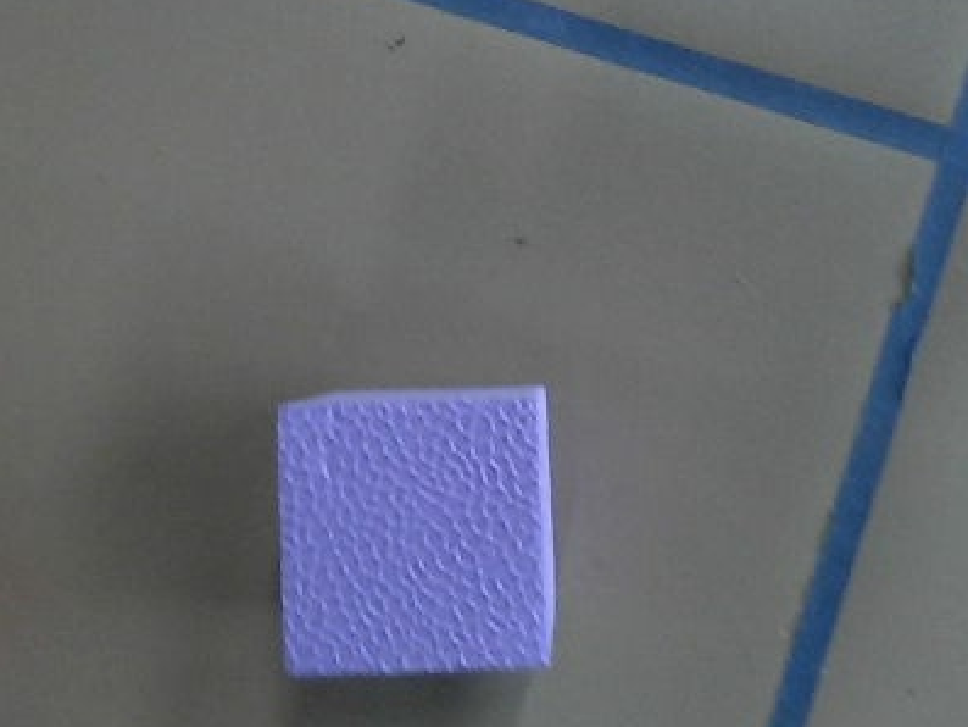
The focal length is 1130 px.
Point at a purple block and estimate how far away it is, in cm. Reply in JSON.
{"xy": [413, 491], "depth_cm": 25.5}
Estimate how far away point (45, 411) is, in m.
0.317
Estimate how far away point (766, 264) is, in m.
0.313
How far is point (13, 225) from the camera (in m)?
0.318
